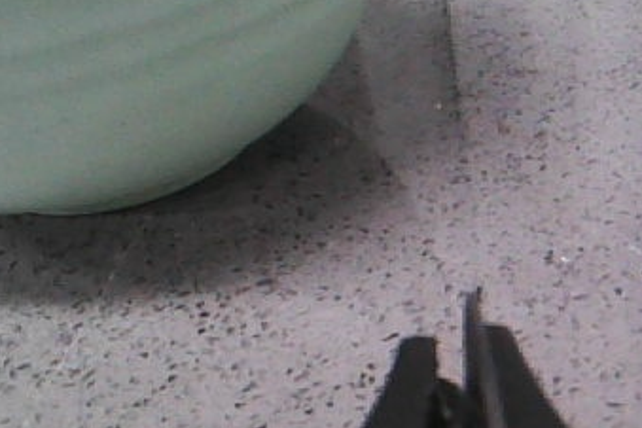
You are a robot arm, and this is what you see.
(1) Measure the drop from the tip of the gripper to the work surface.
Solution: About 2.3 in.
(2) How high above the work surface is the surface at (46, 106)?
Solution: About 2.3 in.
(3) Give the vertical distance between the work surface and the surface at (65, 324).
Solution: About 0.0 in.
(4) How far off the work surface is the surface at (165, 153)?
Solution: About 1.3 in.
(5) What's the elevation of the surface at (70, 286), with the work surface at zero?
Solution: About 0.0 in.
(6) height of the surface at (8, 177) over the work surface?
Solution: About 1.5 in.
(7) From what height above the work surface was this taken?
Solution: About 5.8 in.
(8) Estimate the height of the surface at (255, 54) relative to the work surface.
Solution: About 2.1 in.
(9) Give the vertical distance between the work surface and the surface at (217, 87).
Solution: About 2.0 in.
